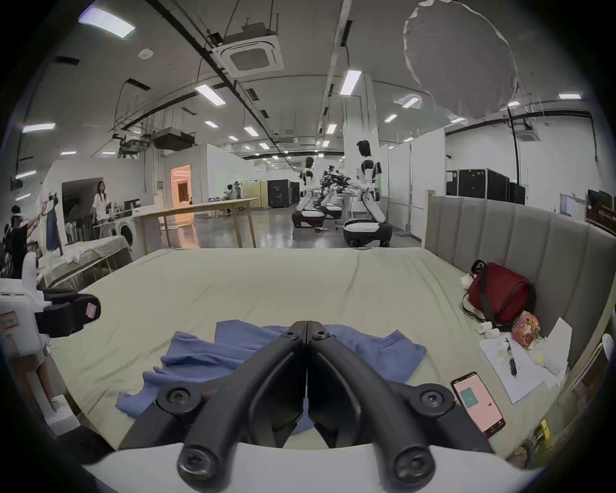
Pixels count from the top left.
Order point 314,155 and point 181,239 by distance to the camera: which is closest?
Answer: Point 181,239
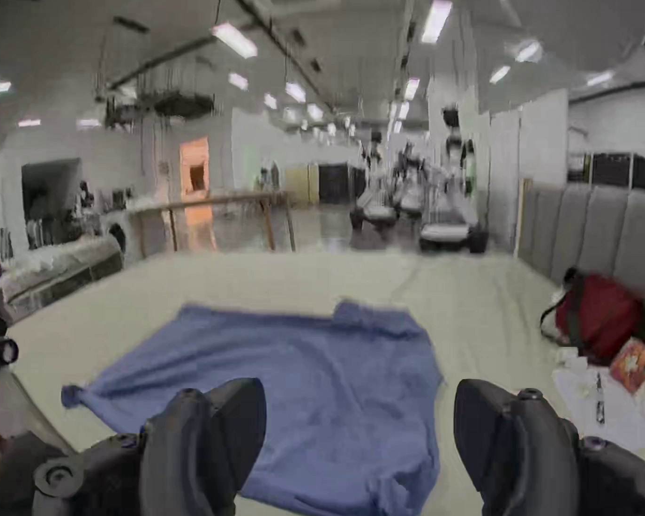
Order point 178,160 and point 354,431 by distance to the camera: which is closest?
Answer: Point 354,431
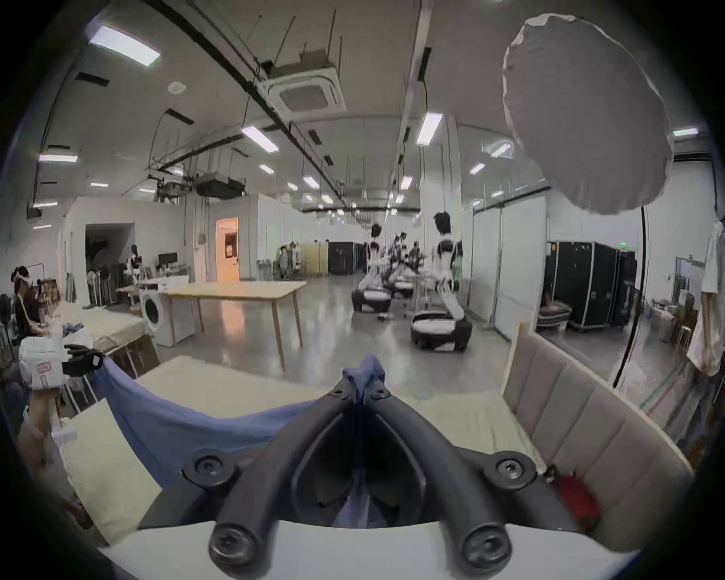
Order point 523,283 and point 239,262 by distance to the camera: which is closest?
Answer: Point 523,283
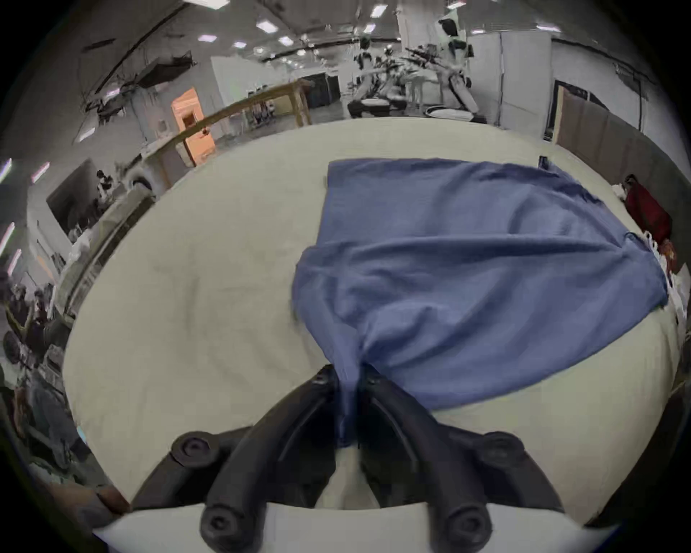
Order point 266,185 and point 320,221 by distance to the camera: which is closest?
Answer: Point 320,221
